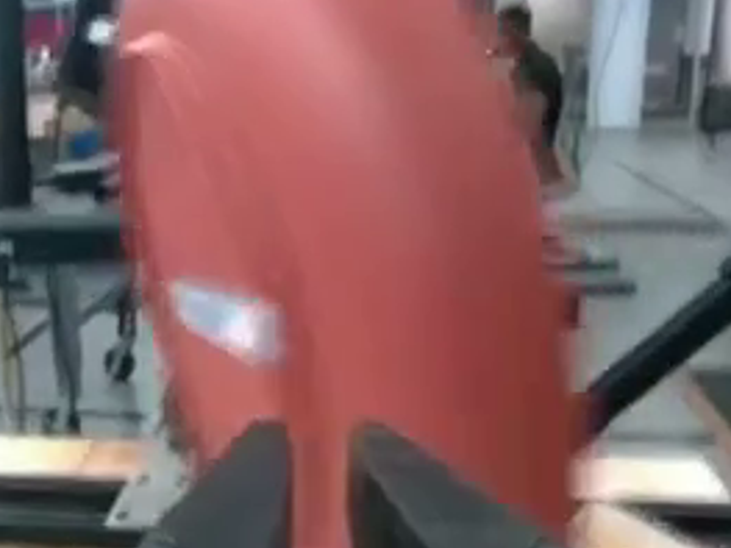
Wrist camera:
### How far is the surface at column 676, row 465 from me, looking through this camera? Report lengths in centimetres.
74.1 centimetres.

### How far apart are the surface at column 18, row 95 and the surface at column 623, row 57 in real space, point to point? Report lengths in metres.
4.402 metres.

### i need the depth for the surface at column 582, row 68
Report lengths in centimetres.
497.0 centimetres.

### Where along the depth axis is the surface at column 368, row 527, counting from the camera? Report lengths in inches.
3.6 inches.

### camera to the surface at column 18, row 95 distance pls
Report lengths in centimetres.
108.0 centimetres.

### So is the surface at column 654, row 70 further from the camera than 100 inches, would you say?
Yes.

